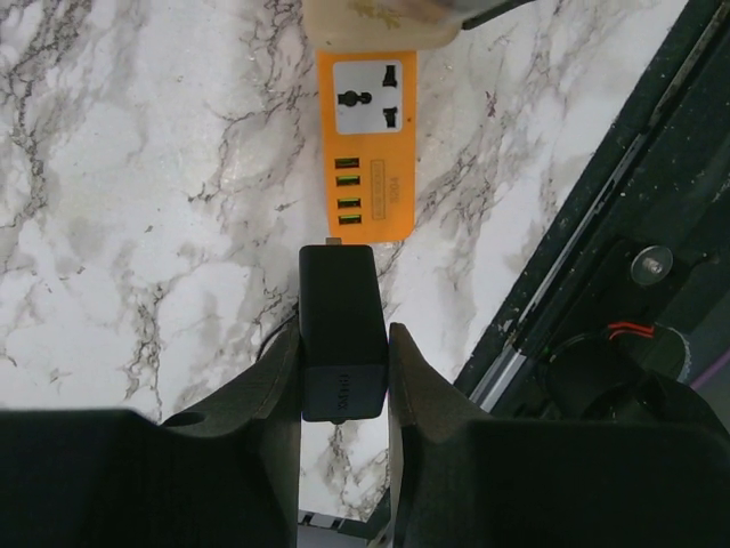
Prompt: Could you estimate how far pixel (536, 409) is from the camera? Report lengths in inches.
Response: About 14 inches

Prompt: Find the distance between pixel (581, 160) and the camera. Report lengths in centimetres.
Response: About 28 centimetres

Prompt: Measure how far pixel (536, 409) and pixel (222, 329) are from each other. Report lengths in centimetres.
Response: About 25 centimetres

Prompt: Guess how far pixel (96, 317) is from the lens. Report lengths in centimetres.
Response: About 30 centimetres

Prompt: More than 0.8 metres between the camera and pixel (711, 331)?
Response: No

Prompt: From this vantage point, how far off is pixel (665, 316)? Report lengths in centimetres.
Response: About 34 centimetres

